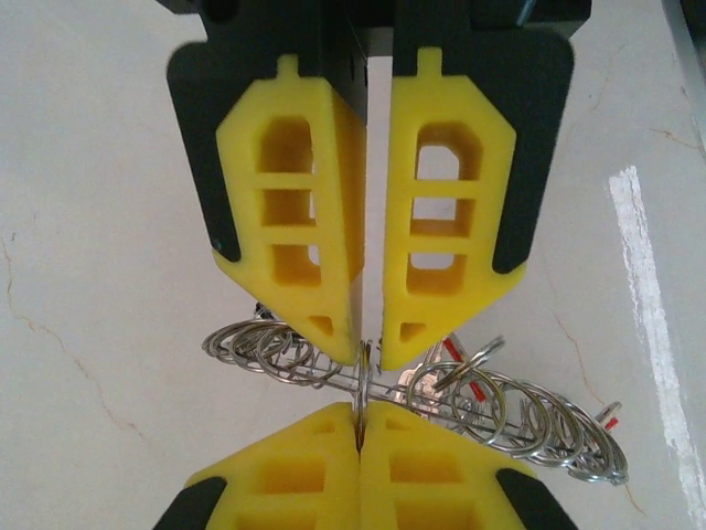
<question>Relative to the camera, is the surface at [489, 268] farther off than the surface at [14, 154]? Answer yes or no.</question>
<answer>no</answer>
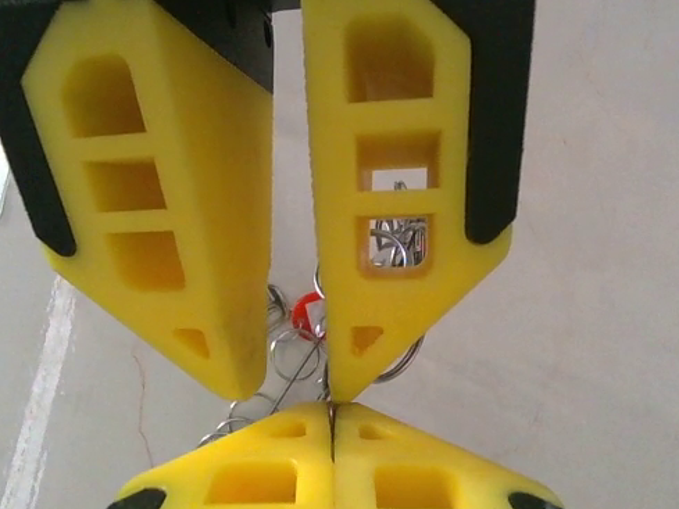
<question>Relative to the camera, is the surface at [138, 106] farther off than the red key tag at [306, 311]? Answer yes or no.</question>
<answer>no</answer>
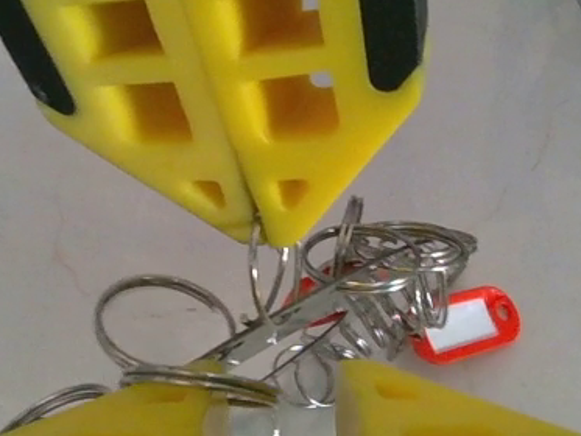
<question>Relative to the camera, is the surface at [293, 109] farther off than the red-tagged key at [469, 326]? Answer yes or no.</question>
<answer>no</answer>
